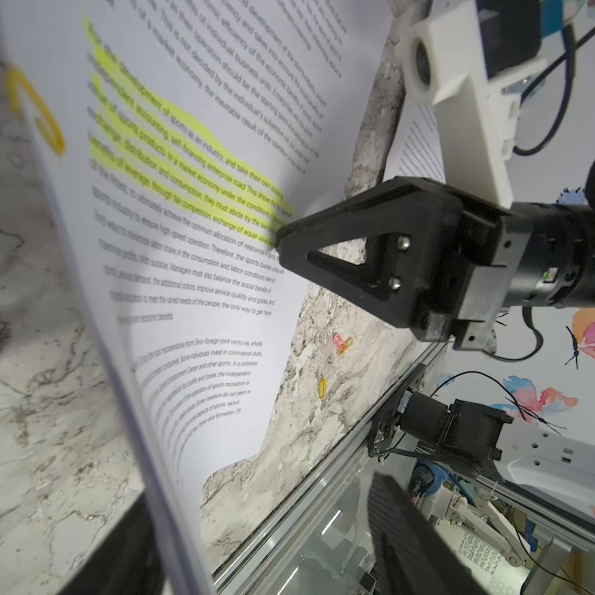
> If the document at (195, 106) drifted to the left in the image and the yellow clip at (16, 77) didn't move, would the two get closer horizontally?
Yes
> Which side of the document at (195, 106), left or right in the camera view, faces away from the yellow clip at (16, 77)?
Right
